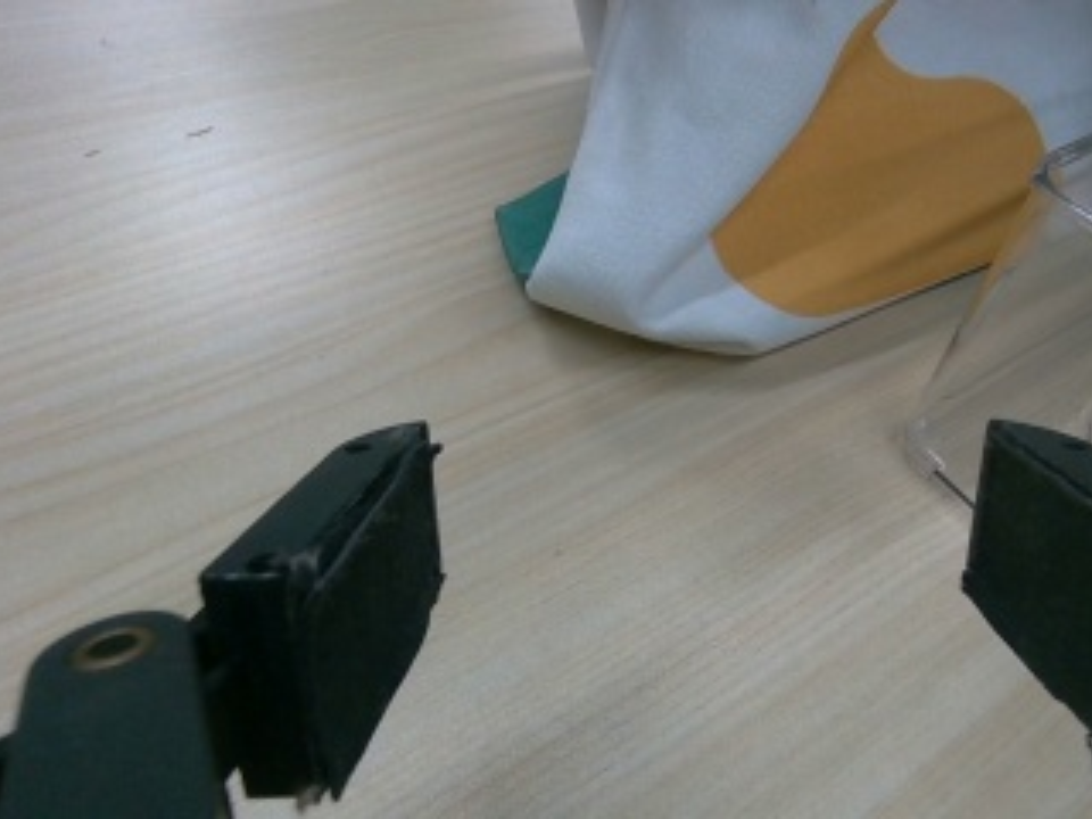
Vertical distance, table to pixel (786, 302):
2.0 cm
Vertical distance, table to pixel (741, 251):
3.0 cm
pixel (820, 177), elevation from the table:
4.5 cm
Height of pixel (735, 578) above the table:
0.0 cm
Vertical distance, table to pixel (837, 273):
2.3 cm
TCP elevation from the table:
5.8 cm
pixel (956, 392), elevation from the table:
2.6 cm
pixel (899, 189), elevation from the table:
4.1 cm
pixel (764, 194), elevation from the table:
4.2 cm
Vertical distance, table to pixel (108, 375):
0.0 cm
